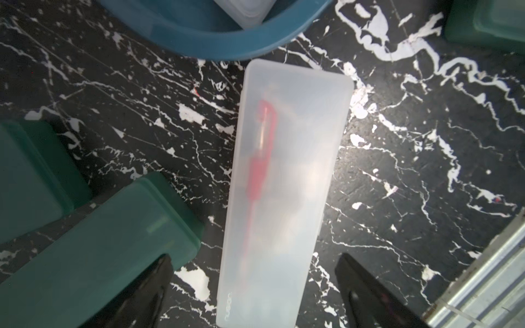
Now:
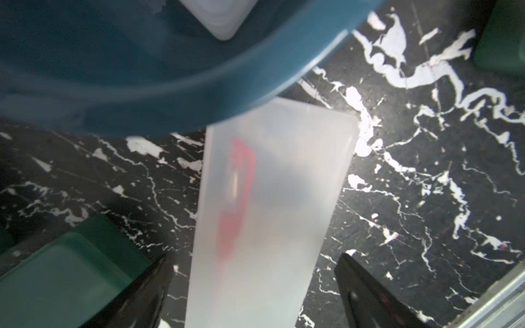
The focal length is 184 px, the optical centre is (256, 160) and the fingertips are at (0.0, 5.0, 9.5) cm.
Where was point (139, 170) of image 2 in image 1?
[187, 134]
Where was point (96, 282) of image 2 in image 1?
[160, 216]
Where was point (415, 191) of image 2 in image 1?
[408, 147]
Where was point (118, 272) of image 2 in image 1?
[174, 212]
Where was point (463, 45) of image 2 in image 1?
[434, 24]
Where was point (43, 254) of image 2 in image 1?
[122, 192]
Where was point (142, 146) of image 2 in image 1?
[190, 115]
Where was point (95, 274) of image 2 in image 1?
[160, 208]
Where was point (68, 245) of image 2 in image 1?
[141, 184]
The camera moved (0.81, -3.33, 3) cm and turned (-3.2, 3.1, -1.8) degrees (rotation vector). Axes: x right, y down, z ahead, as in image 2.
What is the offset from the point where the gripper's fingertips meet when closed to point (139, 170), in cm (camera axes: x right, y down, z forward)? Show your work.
In image 1: (187, 134)
Lens distortion: small
Corrected for the turn = (187, 134) rotated by (3.2, -3.1, 1.8) degrees = (176, 120)
Disparity in y = 120 − 170 = -50 px
Pixels from centre = 120 − 160 = -40 px
Depth = (focal length × move down − pixels from centre × move ahead) ÷ disparity = (184 × (-3.33) − (-40) × 3) ÷ (-50) = (-612.72 − (-120)) ÷ (-50) = -492.72 ÷ (-50) = 9.9 cm
Right of the camera = (x − centre x) × depth ÷ focal length = (139 − 256) × 9.9 ÷ 184 = -6.3 cm
Down from the camera = (y − centre y) × depth ÷ focal length = (170 − 160) × 9.9 ÷ 184 = 0.5 cm
From the fingertips = (right, down, depth) − fingertips = (-6.3, 0.5, 9.9) − (0.0, 5.0, 9.5) = (-6.3, -4.5, 0.4) cm
If I closed now, would that point be between the fingertips? no
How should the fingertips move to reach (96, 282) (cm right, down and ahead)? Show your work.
In image 1: (160, 216)
Lens distortion: small
Corrected for the turn = (160, 216) rotated by (3.2, -3.1, 1.8) degrees = (147, 203)
Disparity in y = 203 − 282 = -79 px
Pixels from centre = 203 − 160 = 43 px
Depth = (focal length × move down − pixels from centre × move ahead) ÷ disparity = (184 × (-3.33) − 43 × 3) ÷ (-79) = (-612.72 − 129) ÷ (-79) = -741.72 ÷ (-79) = 9.4 cm
Right of the camera ≈ -8.2 cm
Down from the camera ≈ 5.9 cm
From the fingertips = (right, down, depth) − fingertips = (-8.2, 5.9, 9.4) − (0.0, 5.0, 9.5) = (-8.2, 0.9, -0.1) cm
If I closed now, would that point be between the fingertips? no
